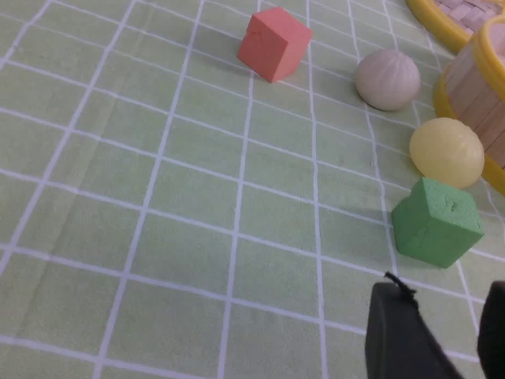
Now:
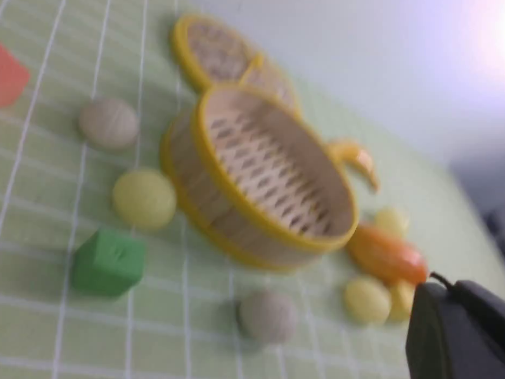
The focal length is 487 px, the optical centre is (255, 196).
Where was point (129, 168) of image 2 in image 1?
[414, 127]
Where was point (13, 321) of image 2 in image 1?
[353, 284]
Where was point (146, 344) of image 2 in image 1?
hidden
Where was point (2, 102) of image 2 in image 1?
[287, 71]
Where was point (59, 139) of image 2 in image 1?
[342, 103]
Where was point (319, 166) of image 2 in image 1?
out of view
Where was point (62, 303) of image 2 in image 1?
[394, 267]
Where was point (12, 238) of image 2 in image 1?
[329, 199]
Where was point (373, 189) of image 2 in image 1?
out of view
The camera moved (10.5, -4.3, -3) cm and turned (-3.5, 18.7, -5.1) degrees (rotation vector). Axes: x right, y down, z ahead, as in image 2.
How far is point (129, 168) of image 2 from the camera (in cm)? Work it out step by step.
Match in image 1: (414, 127)
Lens distortion: small
Corrected for the turn = (414, 127) rotated by (3.5, -18.7, 5.1) degrees = (257, 107)
Disparity in x = 257 - 129 = 128 px
Pixels from centre = 257 - 255 = 2 px
Depth = (focal length × move right - pixels from centre × move ahead) / disparity = (487 × 10.5 - 2 × (-3)) / 128 = (5113.5 - (-6)) / 128 = 5119.5 / 128 = 40.0 cm
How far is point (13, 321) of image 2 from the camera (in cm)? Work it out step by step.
Match in image 1: (353, 284)
Lens distortion: small
Corrected for the turn = (353, 284) rotated by (3.5, -18.7, 5.1) degrees = (186, 254)
Disparity in x = 186 - 13 = 173 px
Pixels from centre = 186 - 255 = -69 px
Depth = (focal length × move right - pixels from centre × move ahead) / disparity = (487 × 10.5 - (-69) × (-3)) / 173 = (5113.5 - 207) / 173 = 4906.5 / 173 = 28.4 cm
